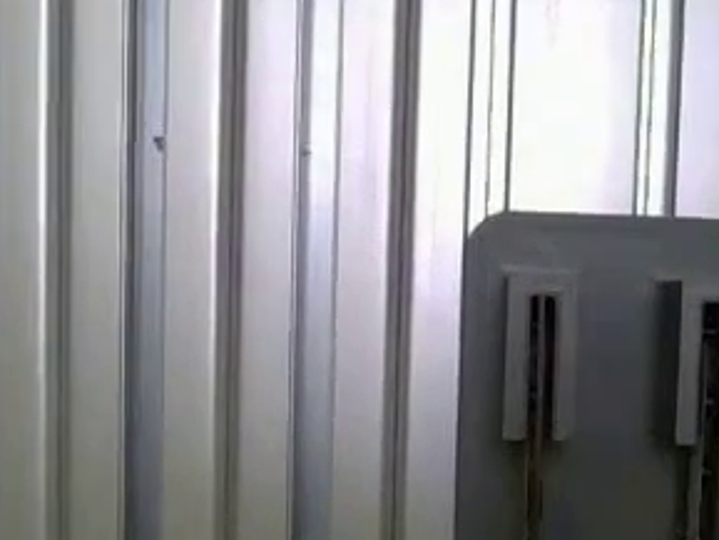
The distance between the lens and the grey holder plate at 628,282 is 21.8 centimetres.
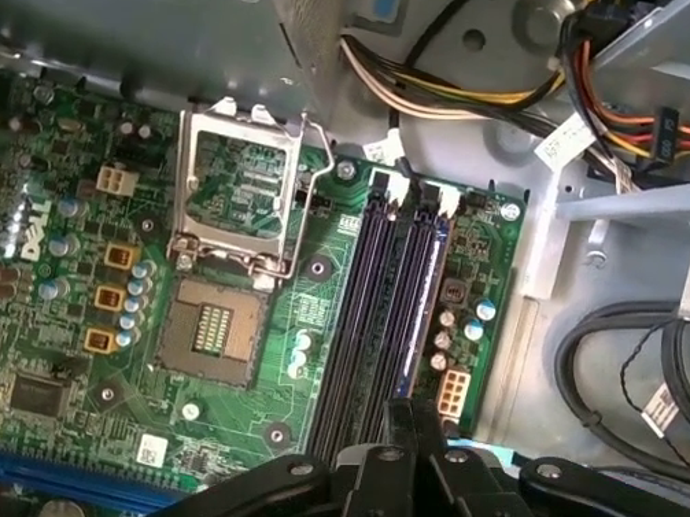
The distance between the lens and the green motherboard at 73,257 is 23.8 centimetres.
